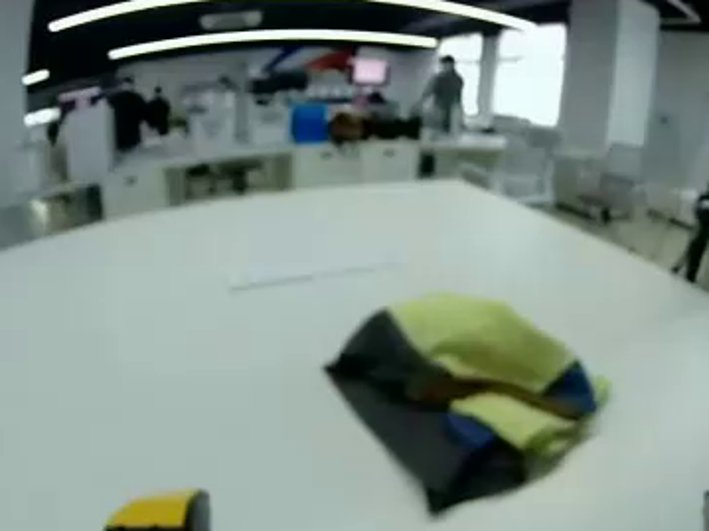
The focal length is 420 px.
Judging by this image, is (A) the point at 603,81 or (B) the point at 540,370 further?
(A) the point at 603,81

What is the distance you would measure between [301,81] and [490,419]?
5677mm

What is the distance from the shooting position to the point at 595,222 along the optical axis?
3719 mm

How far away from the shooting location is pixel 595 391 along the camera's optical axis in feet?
1.06

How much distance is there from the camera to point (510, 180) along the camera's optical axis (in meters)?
2.34

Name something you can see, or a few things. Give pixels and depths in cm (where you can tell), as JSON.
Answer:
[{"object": "large white table", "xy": [44, 370]}, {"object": "faint pale strip", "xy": [313, 271], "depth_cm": 64.1}, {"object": "garment", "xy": [471, 393], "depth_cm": 33.0}]

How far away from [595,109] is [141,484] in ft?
15.04

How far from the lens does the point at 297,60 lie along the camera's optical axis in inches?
227.97

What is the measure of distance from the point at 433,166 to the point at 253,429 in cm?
401.7

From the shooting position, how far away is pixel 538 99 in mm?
4710

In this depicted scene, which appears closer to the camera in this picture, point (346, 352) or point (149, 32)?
point (346, 352)

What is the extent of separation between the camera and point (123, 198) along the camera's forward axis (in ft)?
6.96

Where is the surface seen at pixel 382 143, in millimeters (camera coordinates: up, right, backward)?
(768, 148, -2564)

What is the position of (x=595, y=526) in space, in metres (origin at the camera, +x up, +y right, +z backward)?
(-0.179, 0.158, -0.211)

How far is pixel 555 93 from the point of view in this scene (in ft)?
14.61

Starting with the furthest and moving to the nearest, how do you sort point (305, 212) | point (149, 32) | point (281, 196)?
point (149, 32) > point (281, 196) > point (305, 212)

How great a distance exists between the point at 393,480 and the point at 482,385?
11.5 centimetres

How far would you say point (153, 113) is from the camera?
5.00 metres
